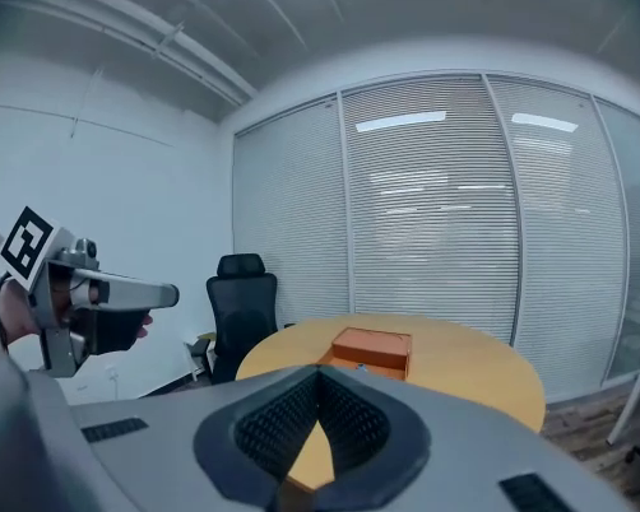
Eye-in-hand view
Which one is more in the foreground, the point at 425,164 or the point at 167,353?
A: the point at 167,353 B: the point at 425,164
B
distance camera the point at 274,246
A: 4.92 m B: 1.53 m C: 2.75 m D: 0.85 m
B
I want to know how far the point at 483,254 is from the camera.
A: 8.79 m B: 1.98 m C: 0.94 m D: 4.17 m
C
What's the distance between the point at 312,176 and the point at 425,164?
A: 0.77 m B: 1.36 m C: 2.38 m
A
